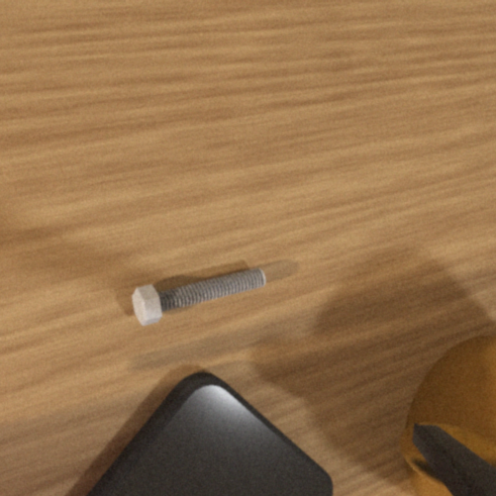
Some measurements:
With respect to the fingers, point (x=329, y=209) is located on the right.
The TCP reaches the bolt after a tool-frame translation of 0.00 meters left, 0.02 meters up and 0.04 meters forward.
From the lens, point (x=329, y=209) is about 0.19 meters away.
